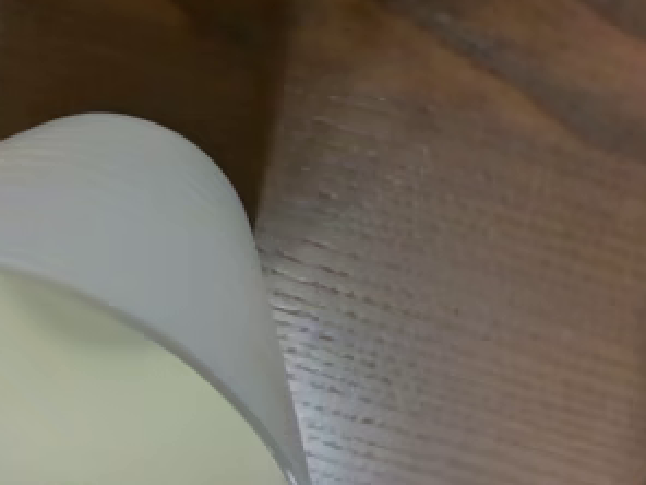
The spot at pixel 27,374: more than 56 millimeters from the lens or not? (yes/no)
Yes.
The spot at pixel 461,81: more than 210 millimeters from the lens or not? (yes/no)
No.
The spot at pixel 474,381: more than 80 millimeters from the lens or not? (yes/no)
Yes.
The spot at pixel 99,79: more than 300 millimeters from the lens or not? (yes/no)
No.
The spot at pixel 544,228: more than 400 millimeters from the lens or not? (yes/no)
No.
The spot at pixel 393,103: more than 90 millimeters from the lens or not? (yes/no)
Yes.
The spot at pixel 461,73 — depth in mm? No need to be exact. Tell me briefly.
Roughly 138 millimeters.
